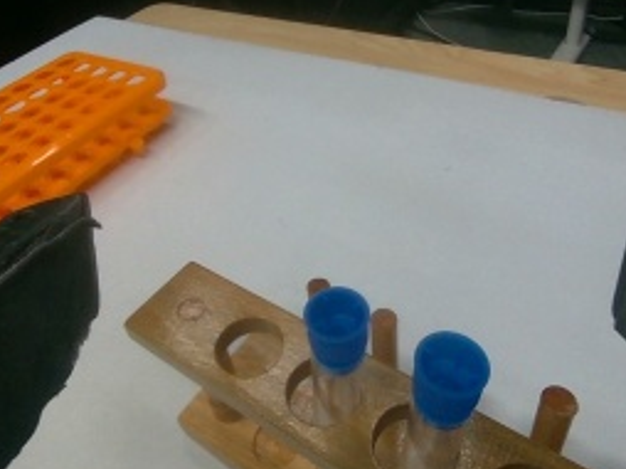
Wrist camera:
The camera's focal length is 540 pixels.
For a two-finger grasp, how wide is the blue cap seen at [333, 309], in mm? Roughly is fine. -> 15 mm
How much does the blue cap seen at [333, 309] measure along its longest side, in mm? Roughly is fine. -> 22 mm
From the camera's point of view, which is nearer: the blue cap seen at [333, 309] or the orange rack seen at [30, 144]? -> the blue cap
